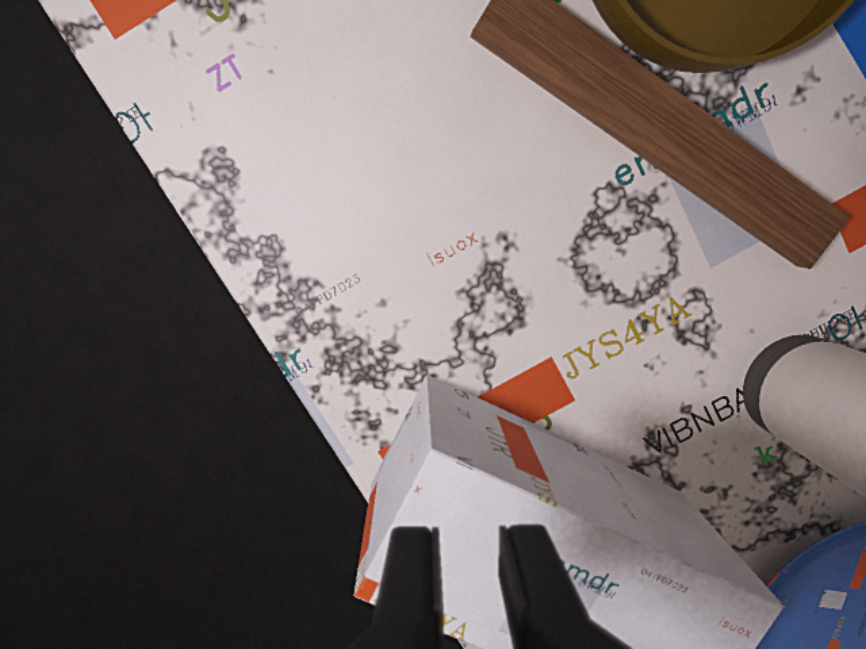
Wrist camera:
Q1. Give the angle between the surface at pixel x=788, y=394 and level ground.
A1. roughly 90°

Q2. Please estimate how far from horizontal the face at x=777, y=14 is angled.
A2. roughly 0°

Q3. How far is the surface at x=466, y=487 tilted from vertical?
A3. roughly 90°

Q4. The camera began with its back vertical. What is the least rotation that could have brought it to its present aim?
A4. roughly 78°

